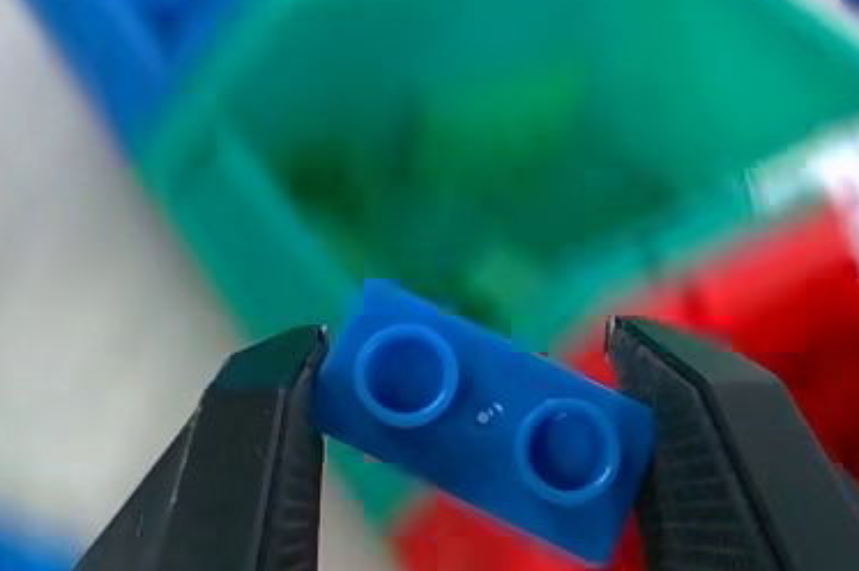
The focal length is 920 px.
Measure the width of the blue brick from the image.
15 mm
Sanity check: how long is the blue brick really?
33 mm
